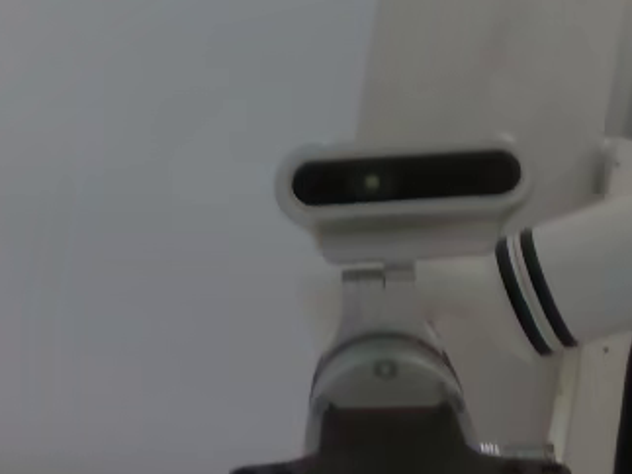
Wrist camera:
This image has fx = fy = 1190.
Is the camera closer to the spot at (87, 77) than to the spot at (568, 26)?
(A) No (B) Yes
=> (B) Yes
please estimate depth for the spot at (257, 267)
(A) 191 millimeters (B) 411 millimeters (C) 89 millimeters (D) 884 millimeters
=> (D) 884 millimeters
How much distance separates the camera from the spot at (507, 85)?
(A) 1646 millimeters (B) 901 millimeters (C) 3007 millimeters
=> (A) 1646 millimeters
Guess how far the spot at (184, 439) is from the lens.
(A) 430 millimeters (B) 888 millimeters (C) 1838 millimeters (D) 3801 millimeters
=> (B) 888 millimeters
In the actual world, the spot at (135, 212) is how far from the spot at (257, 267)?
(A) 99 millimeters (B) 212 millimeters
=> (A) 99 millimeters
Quick one: depth of the spot at (135, 212)?
(A) 463 millimeters (B) 871 millimeters (C) 130 millimeters (D) 246 millimeters
=> (B) 871 millimeters
Distance of the spot at (560, 77) from the lens?
(A) 1658 millimeters (B) 1132 millimeters
=> (A) 1658 millimeters
Kindly provide the distance between the spot at (507, 85) and the spot at (184, 439).
(A) 911 millimeters (B) 361 millimeters (C) 573 millimeters
=> (A) 911 millimeters
